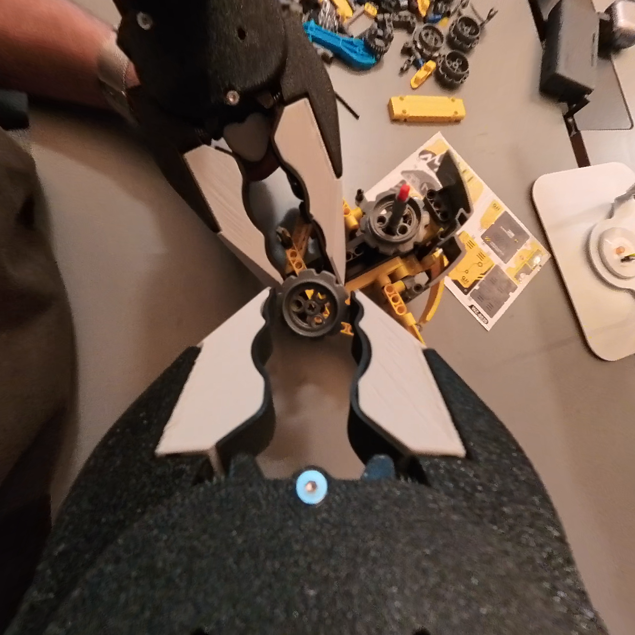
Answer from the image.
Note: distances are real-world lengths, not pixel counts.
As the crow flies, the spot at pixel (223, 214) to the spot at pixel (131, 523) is 137 mm.
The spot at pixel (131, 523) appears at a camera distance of 50 mm.
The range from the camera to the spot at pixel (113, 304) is 221 mm.
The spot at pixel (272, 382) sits 235 mm from the camera.
